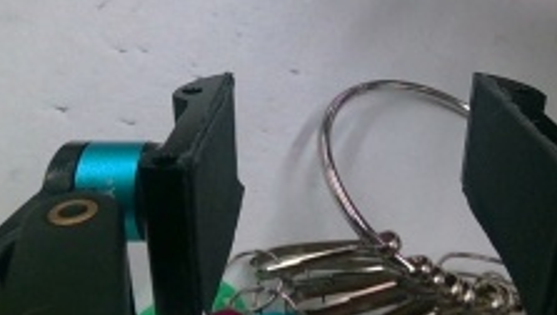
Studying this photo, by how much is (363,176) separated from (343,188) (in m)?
0.012

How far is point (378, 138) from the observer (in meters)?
0.180

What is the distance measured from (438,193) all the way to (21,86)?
13.1 centimetres

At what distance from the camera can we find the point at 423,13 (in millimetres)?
221

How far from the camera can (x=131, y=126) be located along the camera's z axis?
16.1 cm

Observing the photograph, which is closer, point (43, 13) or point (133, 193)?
point (133, 193)

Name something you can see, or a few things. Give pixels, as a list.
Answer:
- big metal ring (375, 151)

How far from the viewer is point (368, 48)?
0.202 meters

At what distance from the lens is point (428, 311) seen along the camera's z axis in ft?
0.444

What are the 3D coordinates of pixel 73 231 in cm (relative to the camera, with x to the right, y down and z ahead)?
(-2.4, 0.9, 6.7)

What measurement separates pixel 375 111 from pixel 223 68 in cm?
5.4

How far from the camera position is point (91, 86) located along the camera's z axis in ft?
0.542

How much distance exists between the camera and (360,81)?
192mm

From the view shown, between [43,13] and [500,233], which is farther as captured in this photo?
[43,13]

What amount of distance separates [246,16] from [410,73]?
6.5 cm

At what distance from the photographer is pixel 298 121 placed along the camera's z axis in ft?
0.577

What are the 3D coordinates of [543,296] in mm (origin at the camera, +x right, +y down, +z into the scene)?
(39, 20, 80)
